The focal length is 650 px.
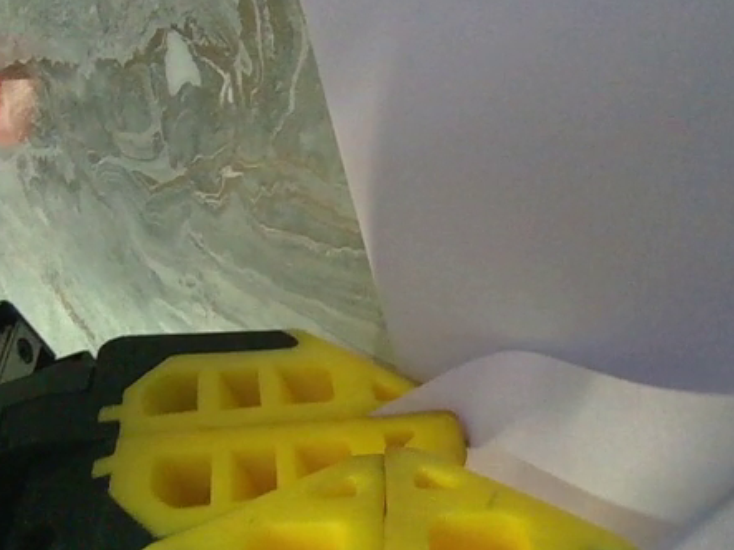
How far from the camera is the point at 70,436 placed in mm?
115

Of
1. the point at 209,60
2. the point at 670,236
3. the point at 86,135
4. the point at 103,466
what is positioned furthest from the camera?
the point at 86,135

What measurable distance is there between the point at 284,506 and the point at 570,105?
0.225 feet

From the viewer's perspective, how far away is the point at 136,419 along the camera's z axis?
11.8cm

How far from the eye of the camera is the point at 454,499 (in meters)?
0.08

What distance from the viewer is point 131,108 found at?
0.720 ft

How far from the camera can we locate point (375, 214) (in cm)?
13.7

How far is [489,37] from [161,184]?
5.72 inches

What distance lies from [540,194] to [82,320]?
0.964 ft

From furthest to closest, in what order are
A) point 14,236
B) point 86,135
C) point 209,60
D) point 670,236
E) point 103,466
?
point 14,236 → point 86,135 → point 209,60 → point 103,466 → point 670,236

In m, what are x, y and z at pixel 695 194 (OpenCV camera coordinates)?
(0.044, -0.011, 0.085)

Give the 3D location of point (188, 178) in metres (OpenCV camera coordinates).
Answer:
(-0.056, -0.030, 0.201)

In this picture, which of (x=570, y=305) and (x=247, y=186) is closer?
(x=570, y=305)

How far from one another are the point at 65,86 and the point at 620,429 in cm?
25.6

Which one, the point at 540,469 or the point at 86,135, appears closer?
the point at 540,469

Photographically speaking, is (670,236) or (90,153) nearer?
(670,236)

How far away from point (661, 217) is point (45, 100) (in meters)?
0.29

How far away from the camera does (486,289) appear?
11.8cm

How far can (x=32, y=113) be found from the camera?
12.31 inches

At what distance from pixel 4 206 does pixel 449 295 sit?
382mm

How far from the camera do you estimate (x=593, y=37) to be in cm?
9.0

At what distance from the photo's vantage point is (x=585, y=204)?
9.8 cm

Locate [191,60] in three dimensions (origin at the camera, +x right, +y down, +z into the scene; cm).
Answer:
(-4.9, -6.1, 18.0)
